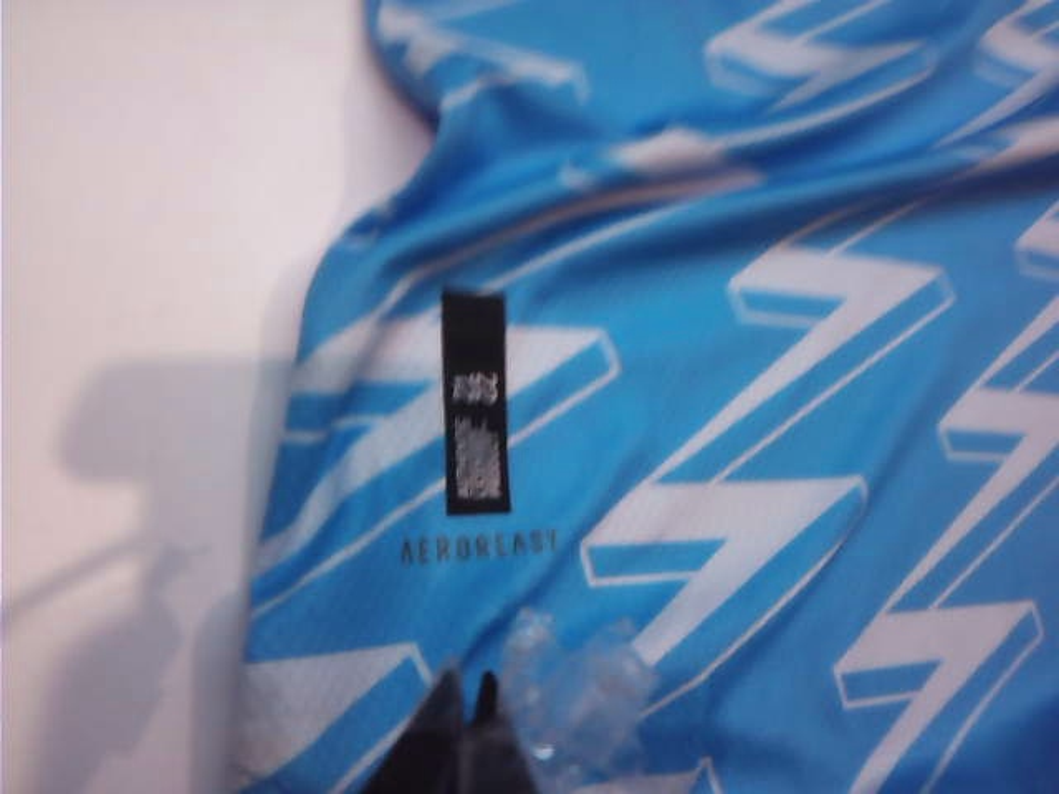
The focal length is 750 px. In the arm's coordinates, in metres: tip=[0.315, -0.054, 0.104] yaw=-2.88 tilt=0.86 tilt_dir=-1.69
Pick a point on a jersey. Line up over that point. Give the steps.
Jersey: pixel (745, 330)
Spot straight below the gripper: (366, 664)
Error right in the picture ≈ 0.101 m
Error up in the picture ≈ 0.091 m
Picture right, in the arm's axes = (cos(yaw), sin(yaw)) = (cos(-2.88), sin(-2.88)) = (-0.966, -0.259)
Picture up, in the arm's axes = (-sin(yaw), cos(yaw)) = (0.259, -0.966)
Move = error right × picture right + error up × picture up = 0.101 × (-0.966, -0.259) + 0.091 × (0.259, -0.966) = (-0.074, -0.114) m
Goal = tip + move = (0.315, -0.054) + (-0.074, -0.114) = (0.241, -0.168) m
Distance to move = √((-0.074)² + (-0.114)²) = 0.136 m
Lined up before the move (within 0.02 m)? 0.136 ≥ 0.02, so no
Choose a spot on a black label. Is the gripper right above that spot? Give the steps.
Black label: pixel (477, 416)
Spot straight below the gripper: (366, 664)
Error right in the picture ≈ 0.021 m
Error up in the picture ≈ 0.054 m
Picture right, in the arm's axes = (cos(yaw), sin(yaw)) = (cos(-2.88), sin(-2.88)) = (-0.966, -0.259)
Picture up, in the arm's axes = (-sin(yaw), cos(yaw)) = (0.259, -0.966)
Move = error right × picture right + error up × picture up = 0.021 × (-0.966, -0.259) + 0.054 × (0.259, -0.966) = (-0.006, -0.058) m
Goal = tip + move = (0.315, -0.054) + (-0.006, -0.058) = (0.309, -0.112) m
Distance to move = √((-0.006)² + (-0.058)²) = 0.058 m
Lined up (within 0.02 m)? 0.058 ≥ 0.02, so no
